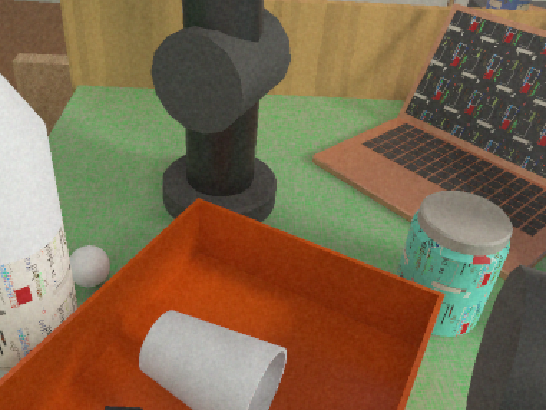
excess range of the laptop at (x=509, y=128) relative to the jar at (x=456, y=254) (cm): 31
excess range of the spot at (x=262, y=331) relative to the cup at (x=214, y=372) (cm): 12
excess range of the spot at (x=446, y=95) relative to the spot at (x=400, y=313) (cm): 33
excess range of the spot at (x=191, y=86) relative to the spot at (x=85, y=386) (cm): 8
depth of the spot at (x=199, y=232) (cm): 60
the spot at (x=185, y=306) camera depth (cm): 55
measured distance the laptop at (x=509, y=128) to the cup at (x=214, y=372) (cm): 59
